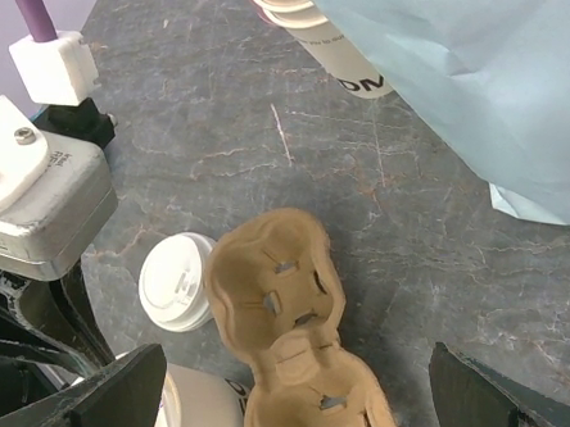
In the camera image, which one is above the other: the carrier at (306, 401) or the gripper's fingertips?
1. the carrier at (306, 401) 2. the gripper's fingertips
2
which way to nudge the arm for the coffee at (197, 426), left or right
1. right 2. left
2
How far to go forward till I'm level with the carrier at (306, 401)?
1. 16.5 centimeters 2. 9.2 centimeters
2
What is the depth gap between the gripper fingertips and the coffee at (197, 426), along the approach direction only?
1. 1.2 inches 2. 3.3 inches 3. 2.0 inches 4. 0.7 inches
3
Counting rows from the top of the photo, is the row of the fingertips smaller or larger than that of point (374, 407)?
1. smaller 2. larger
1
